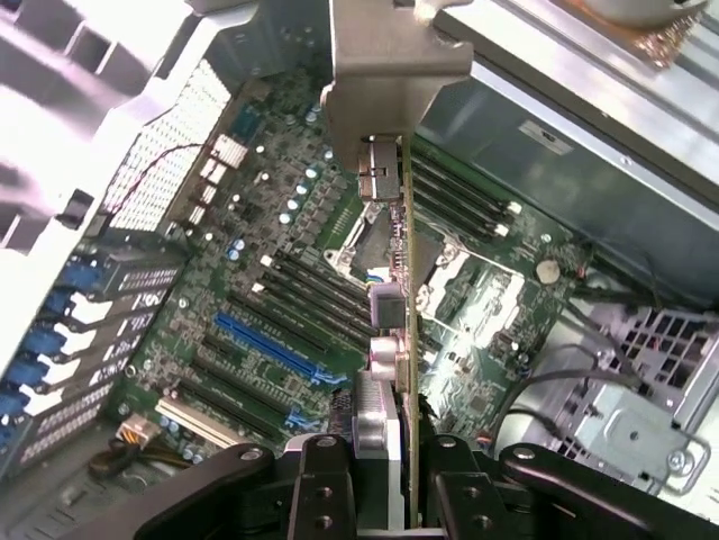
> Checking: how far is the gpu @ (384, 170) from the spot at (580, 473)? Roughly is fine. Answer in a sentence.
The segment joining the gpu @ (384, 170) and the spot at (580, 473) has a length of 0.08 m.
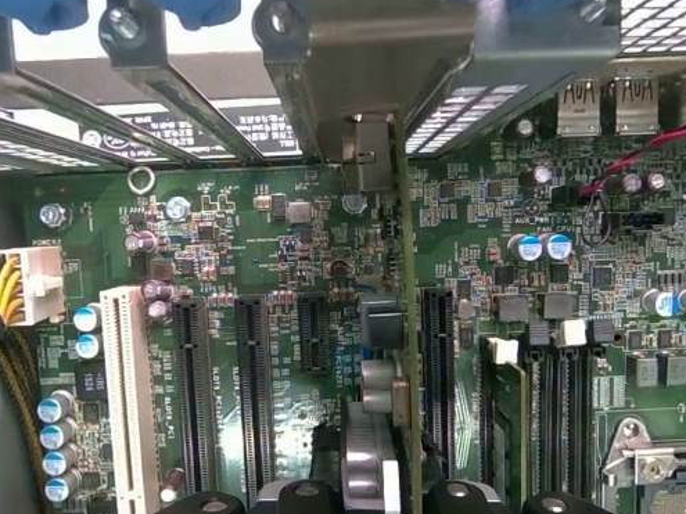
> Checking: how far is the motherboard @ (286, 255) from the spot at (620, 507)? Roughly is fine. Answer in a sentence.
The segment joining the motherboard @ (286, 255) and the spot at (620, 507) has a length of 0.15 m.
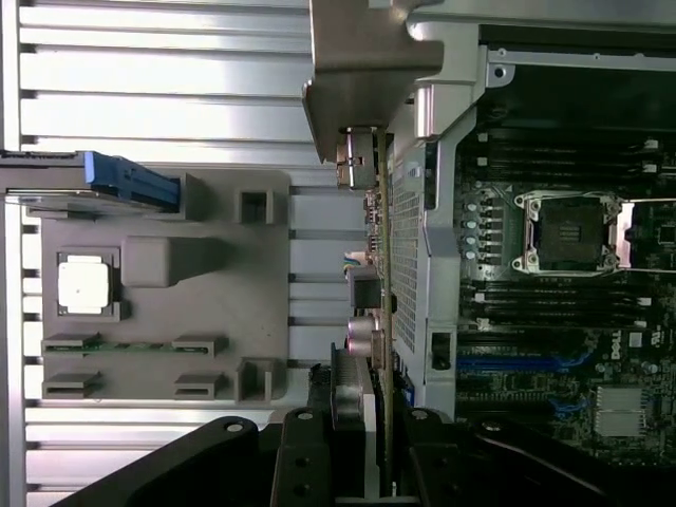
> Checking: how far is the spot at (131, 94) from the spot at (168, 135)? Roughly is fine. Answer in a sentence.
The segment joining the spot at (131, 94) and the spot at (168, 135) has a length of 0.05 m.
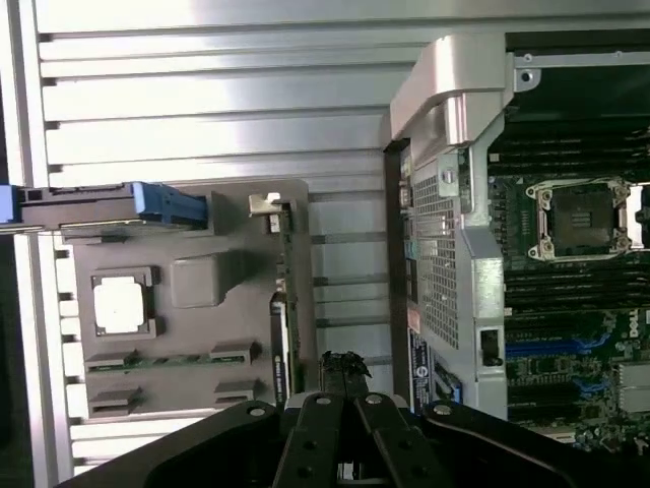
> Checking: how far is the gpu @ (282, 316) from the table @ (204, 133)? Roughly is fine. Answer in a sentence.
The segment joining the gpu @ (282, 316) and the table @ (204, 133) has a length of 0.19 m.
